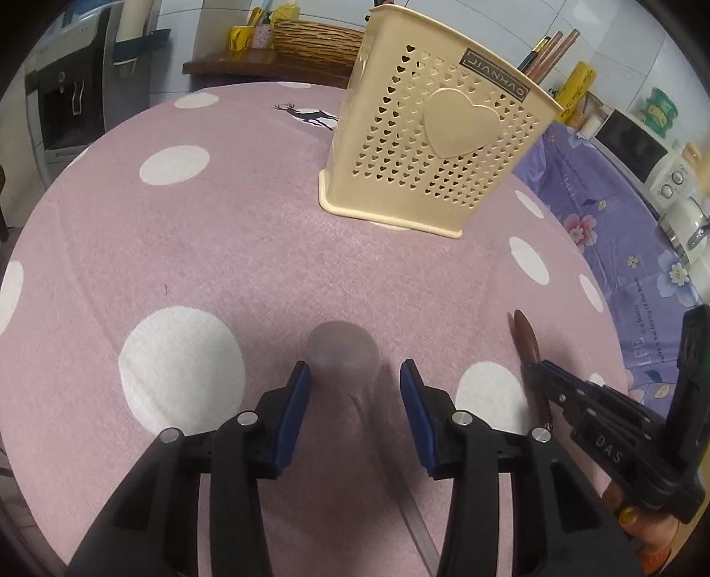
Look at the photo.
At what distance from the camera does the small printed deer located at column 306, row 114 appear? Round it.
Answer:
12 inches or so.
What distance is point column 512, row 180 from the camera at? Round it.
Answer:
17 inches from the camera.
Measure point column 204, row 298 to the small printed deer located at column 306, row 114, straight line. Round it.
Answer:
It's about 12 inches.
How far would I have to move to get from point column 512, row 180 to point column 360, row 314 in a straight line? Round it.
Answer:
That's roughly 19 inches.
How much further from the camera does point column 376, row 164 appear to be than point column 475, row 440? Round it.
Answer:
By about 4 inches.
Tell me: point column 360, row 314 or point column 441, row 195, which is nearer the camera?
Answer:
Point column 360, row 314, by the look of it.
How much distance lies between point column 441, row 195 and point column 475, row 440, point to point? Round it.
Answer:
7 inches
